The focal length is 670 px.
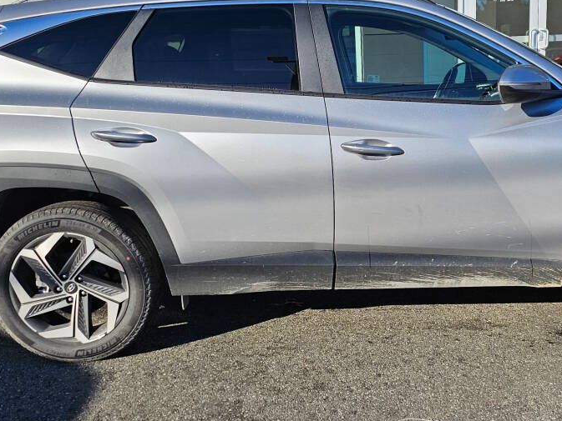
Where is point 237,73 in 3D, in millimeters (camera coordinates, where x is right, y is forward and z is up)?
(-203, 3288, 666)

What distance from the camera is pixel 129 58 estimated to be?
333cm

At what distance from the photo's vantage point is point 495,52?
127 inches

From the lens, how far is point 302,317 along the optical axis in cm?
388

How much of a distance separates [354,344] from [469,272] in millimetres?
711

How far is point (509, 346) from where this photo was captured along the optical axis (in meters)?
3.27

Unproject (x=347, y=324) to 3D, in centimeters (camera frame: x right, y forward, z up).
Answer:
(38, 371, -64)

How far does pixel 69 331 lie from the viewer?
3441mm

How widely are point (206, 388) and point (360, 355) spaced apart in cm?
76

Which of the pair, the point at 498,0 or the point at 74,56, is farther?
the point at 498,0

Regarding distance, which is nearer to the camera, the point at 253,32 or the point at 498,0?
the point at 253,32

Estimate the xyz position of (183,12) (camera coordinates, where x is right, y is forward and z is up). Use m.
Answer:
(-0.47, 3.37, 0.98)

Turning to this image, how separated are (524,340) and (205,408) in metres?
1.64

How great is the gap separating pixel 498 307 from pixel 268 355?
55.2 inches

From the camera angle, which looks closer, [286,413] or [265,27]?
[286,413]

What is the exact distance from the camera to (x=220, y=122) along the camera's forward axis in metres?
3.18

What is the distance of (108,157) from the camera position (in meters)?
3.21

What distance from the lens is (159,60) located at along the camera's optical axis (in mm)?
3324

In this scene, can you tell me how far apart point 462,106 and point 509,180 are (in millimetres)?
425

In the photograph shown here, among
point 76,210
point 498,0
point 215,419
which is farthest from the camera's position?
point 498,0

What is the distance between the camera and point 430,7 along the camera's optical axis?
3.33 metres

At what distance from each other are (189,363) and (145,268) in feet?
1.70

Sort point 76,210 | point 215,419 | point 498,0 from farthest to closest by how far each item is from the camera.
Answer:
1. point 498,0
2. point 76,210
3. point 215,419
